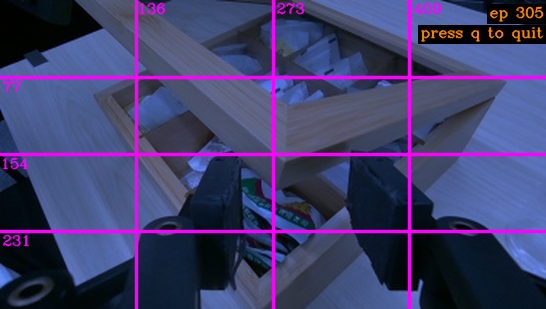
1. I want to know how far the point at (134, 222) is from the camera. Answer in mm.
267 mm
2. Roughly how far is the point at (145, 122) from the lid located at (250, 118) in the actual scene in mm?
199 mm
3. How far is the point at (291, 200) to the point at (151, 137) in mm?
117 mm
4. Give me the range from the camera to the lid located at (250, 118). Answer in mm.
98 mm
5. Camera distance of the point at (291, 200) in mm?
198 mm
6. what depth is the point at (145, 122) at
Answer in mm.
268 mm
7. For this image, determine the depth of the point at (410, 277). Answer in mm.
75 mm
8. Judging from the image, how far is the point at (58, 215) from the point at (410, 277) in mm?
303 mm
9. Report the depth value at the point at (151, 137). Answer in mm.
235 mm
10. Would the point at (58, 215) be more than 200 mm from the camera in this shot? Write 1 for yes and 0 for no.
1
